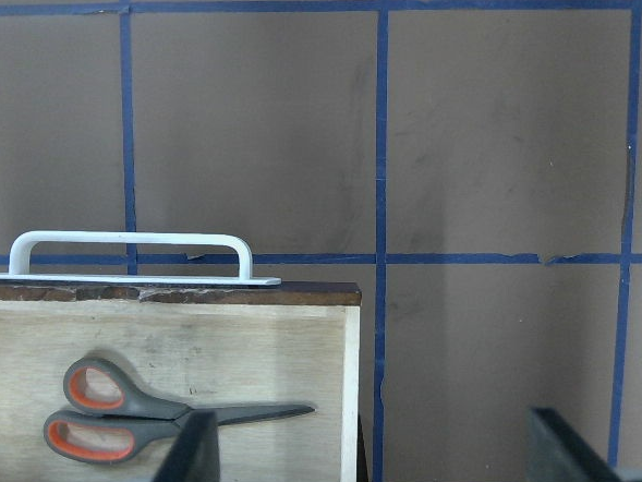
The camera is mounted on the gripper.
> From the camera, how far is the scissors at (143, 414)?
From the viewpoint of this photo, the scissors at (143, 414) is 386 mm away.
> I need to know which of the point at (23, 328) and the point at (278, 51) is farther from the camera.
Between the point at (23, 328) and the point at (278, 51), the greater distance from the camera belongs to the point at (278, 51).
> Please report the distance between the lens and the point at (204, 258).
Relative to the camera, the point at (204, 258) sits at a depth of 501 mm.
> What's the distance to the point at (582, 245) from the camera position?
The point at (582, 245) sits 486 mm from the camera.
> the depth at the point at (299, 164)?
From the viewpoint of this photo, the point at (299, 164) is 487 mm away.
> Could you check if the point at (167, 81) is closer to the camera than 1100 mm? Reply YES or NO.
YES.
